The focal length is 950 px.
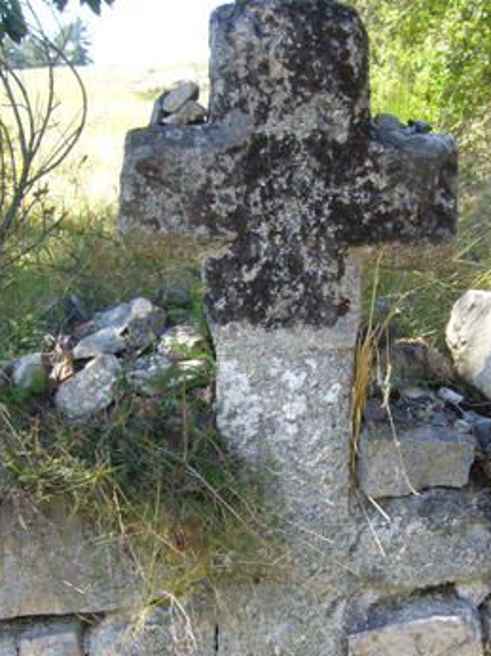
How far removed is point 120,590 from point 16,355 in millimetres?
721

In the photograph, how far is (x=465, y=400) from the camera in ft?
8.18

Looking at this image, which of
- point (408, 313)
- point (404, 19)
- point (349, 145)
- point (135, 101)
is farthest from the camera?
point (135, 101)

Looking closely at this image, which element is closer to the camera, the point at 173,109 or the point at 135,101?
the point at 173,109

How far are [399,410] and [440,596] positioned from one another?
1.56 feet

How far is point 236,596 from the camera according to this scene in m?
2.24

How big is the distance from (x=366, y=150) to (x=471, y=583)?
108 cm

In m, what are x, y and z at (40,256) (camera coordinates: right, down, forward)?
(-0.77, -0.27, 3.64)

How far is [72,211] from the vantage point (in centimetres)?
459

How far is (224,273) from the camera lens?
2210mm

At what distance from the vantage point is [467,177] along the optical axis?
17.7 feet

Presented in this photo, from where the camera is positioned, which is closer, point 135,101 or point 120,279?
point 120,279

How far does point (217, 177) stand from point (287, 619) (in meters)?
1.06

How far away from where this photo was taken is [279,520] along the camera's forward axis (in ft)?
7.37

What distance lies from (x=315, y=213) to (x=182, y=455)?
64 centimetres

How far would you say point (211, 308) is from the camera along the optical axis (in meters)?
2.23

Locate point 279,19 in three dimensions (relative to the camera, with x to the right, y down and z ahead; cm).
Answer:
(8, -68, 211)

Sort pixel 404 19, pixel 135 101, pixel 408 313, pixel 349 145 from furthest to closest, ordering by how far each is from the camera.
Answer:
pixel 135 101, pixel 404 19, pixel 408 313, pixel 349 145

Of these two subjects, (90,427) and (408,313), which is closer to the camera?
(90,427)

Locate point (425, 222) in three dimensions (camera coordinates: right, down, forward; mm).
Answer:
(419, -245, 2194)

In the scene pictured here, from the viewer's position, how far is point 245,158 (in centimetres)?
216

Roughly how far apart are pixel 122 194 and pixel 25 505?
75 cm

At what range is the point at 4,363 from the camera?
8.02 ft
